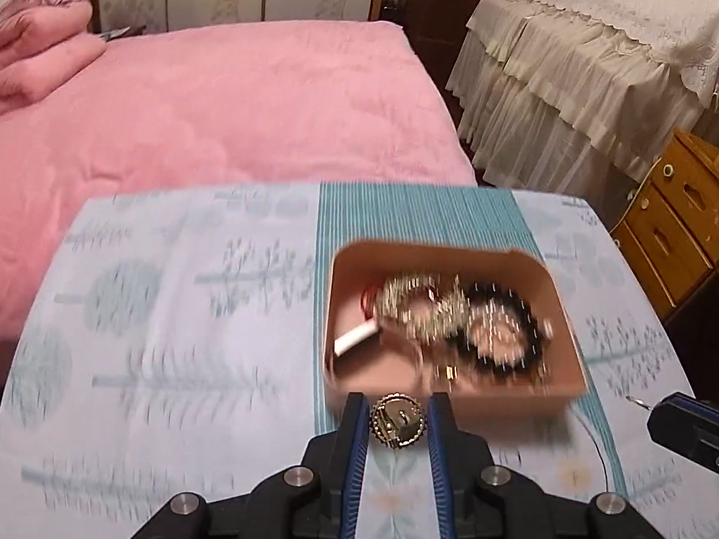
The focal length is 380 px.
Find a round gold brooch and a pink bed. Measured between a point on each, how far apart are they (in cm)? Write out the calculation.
Round gold brooch: pixel (398, 422), depth: about 12.7 cm
Pink bed: pixel (192, 115), depth: about 72.0 cm
Gap across the image: about 67.7 cm
Depth gap = 72.0 - 12.7 = 59.3 cm
Total distance = sqrt(gap across the image^2 + depth gap^2) = sqrt(67.7^2 + 59.3^2) = 90.0 cm
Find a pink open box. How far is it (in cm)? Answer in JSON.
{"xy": [557, 306], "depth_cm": 28.2}
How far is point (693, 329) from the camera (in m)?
0.743
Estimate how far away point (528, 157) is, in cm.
131.2
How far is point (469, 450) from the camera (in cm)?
9.0
